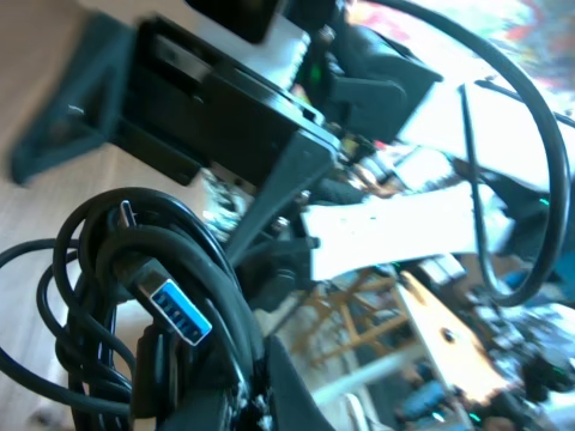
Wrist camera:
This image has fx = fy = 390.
Operator: Estimate the distance between the camera and the spot at x=187, y=87.
A) 10.1 centimetres
B) 17.6 centimetres
Robot: B
Operator: Give the 3D distance separating the spot at x=200, y=83 and the spot at x=343, y=110.
A) 7.0 centimetres
B) 11.8 centimetres
C) 4.2 centimetres
D) 19.7 centimetres
Robot: B
Operator: the spot at x=447, y=326 or the spot at x=343, y=110 nearer to camera
A) the spot at x=447, y=326
B) the spot at x=343, y=110
Robot: B
Operator: How far from the camera would you say the spot at x=392, y=47 is?
A) 26.6 centimetres
B) 8.3 centimetres
C) 4.7 centimetres
D) 14.9 centimetres
Robot: A
Operator: Checking: how far is the spot at x=379, y=156 from my camera right now?
A) 204.3 centimetres
B) 436.5 centimetres
C) 95.6 centimetres
D) 932.8 centimetres
Robot: A
Operator: Which one is closer to the lens, the spot at x=531, y=34 or the spot at x=200, y=83, in this image?
A) the spot at x=531, y=34
B) the spot at x=200, y=83
Robot: B
